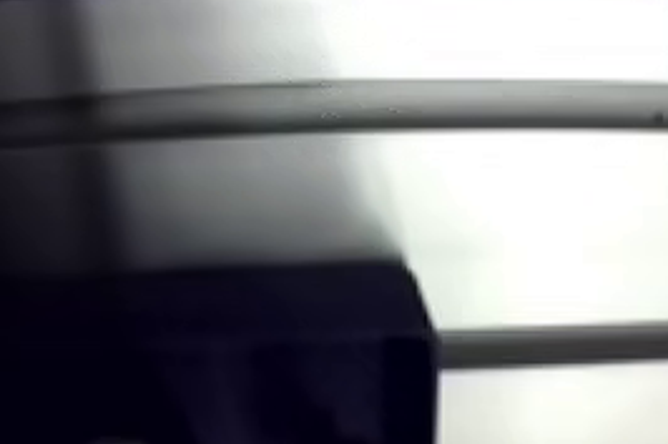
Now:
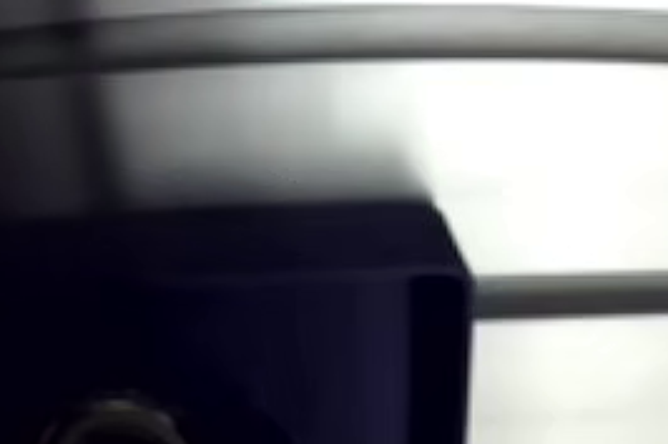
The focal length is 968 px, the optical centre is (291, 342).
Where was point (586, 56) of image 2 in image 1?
[554, 124]
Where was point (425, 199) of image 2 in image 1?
[398, 260]
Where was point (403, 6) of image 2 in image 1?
[382, 81]
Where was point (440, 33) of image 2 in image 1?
[417, 105]
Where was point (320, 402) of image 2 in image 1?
out of view
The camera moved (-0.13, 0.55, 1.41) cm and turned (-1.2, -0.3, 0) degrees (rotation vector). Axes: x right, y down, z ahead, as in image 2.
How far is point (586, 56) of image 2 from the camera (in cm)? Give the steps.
Match in image 1: (554, 124)
Lens distortion: too large to triangulate
Depth by eye ≈ 15.9 cm
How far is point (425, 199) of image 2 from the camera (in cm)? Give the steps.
Match in image 1: (398, 260)
Lens distortion: small
Corrected for the turn = (398, 260) rotated by (1.2, 0.3, 0) degrees = (403, 239)
Disparity in y = 239 − 199 = 40 px
Pixels from centre = 239 − 342 = -103 px
Depth = (focal length × move down − pixels from centre × move ahead) / disparity = (968 × 0.55 − (-103) × 1.41) / 40 = (532.4 − (-145.23)) / 40 = 677.63 / 40 = 16.9 cm
